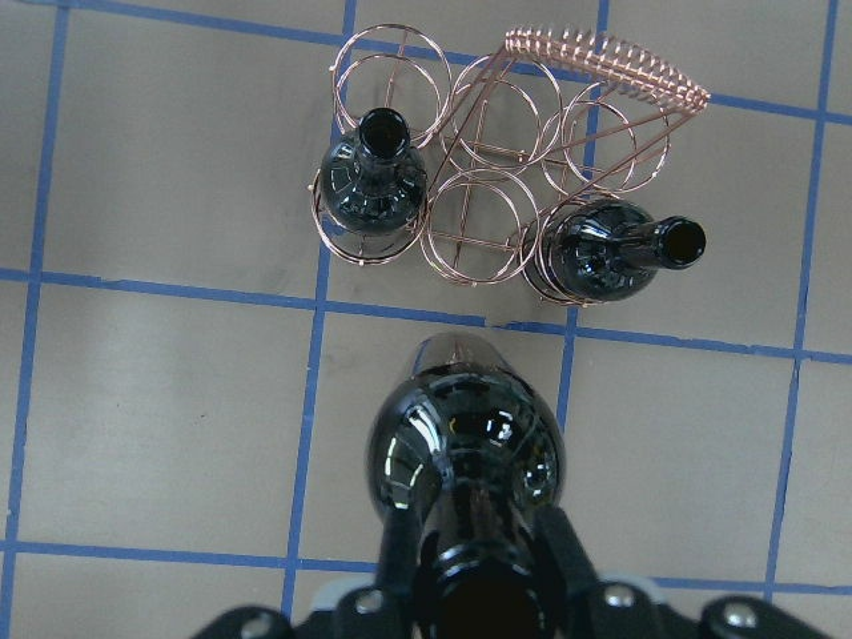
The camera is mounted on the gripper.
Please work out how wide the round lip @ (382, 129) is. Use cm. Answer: 2.5 cm
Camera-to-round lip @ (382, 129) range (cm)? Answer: 31.1 cm
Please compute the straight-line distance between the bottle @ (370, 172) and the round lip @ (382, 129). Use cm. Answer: 3.5 cm
